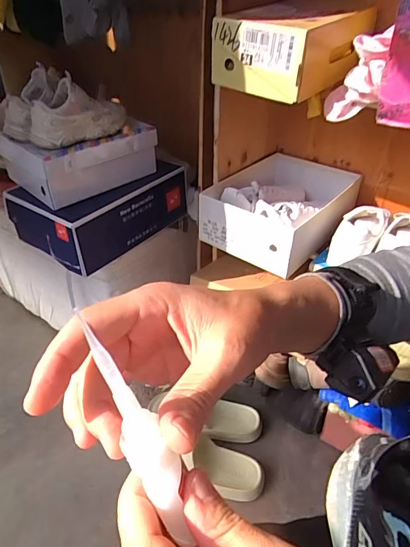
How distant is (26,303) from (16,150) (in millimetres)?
584

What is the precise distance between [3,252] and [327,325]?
39.89 inches

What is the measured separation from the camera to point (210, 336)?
0.199 metres

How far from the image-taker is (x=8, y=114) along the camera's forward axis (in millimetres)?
696

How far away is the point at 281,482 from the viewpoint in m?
0.778

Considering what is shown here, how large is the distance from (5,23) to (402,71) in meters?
0.938

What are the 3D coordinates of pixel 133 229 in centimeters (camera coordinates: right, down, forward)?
(-14.8, -9.2, 81.4)

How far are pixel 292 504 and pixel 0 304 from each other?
957 millimetres

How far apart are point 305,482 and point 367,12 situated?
0.854 m

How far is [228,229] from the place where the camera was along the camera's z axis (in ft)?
2.384

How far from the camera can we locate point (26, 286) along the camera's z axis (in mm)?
1073

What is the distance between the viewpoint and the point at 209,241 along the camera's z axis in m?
0.772

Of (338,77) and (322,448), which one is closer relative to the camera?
(338,77)

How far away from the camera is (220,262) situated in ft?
2.750

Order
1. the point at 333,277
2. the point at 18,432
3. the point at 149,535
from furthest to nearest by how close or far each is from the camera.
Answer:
the point at 18,432
the point at 333,277
the point at 149,535

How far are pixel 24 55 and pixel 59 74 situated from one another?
0.090m

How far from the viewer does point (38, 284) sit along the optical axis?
1008mm

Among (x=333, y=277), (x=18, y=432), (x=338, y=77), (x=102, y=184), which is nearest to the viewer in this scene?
(x=333, y=277)

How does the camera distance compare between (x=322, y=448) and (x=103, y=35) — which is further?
(x=103, y=35)

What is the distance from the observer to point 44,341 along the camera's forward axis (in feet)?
3.632

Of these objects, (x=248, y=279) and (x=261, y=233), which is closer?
(x=261, y=233)

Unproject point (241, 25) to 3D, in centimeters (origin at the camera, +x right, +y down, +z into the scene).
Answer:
(5.2, -35.5, 56.7)

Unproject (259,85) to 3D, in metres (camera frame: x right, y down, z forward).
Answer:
(0.080, -0.278, 0.586)
